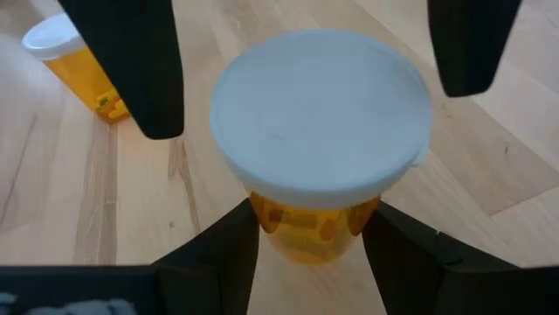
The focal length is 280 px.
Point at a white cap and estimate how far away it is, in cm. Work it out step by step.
Location: (320, 116)
Edges: (210, 119), (431, 119)
Apparent size = 431 - 210 = 221 px
Real size ≈ 4.2 cm
Depth = focal length × real size / apparent size = 280 × 4.2 / 221 = 5.3 cm
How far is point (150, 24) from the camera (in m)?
0.061
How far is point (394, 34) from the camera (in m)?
0.235
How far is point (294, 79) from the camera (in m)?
0.060
